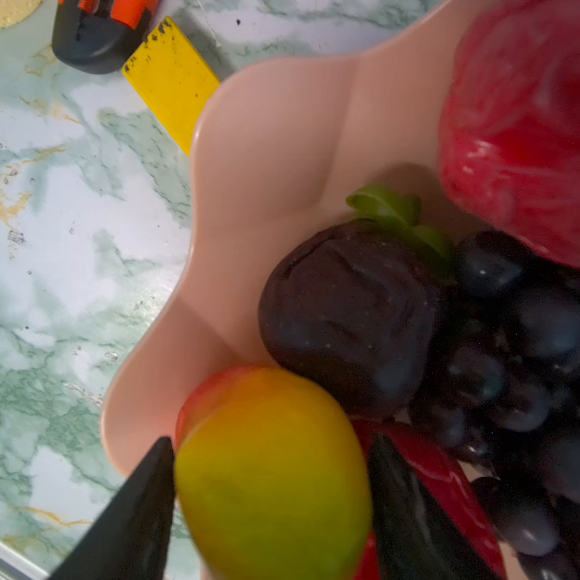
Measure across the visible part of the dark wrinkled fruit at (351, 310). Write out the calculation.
Real size: about 4.9 cm
Edge pixels: (282, 261), (424, 363)
Size in pixels = sqrt((424 - 282)^2 + (363 - 261)^2) = 175 px
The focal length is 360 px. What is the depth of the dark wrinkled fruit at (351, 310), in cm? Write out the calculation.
Depth = focal length * real size / size in pixels = 360 * 4.9 / 175 = 10.1 cm
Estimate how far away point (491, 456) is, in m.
0.118
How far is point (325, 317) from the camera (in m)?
0.099
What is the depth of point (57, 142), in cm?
17.7
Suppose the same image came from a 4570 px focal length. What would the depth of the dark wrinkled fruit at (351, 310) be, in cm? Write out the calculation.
Depth = focal length * real size / size in pixels = 4570 * 4.9 / 175 = 128.0 cm
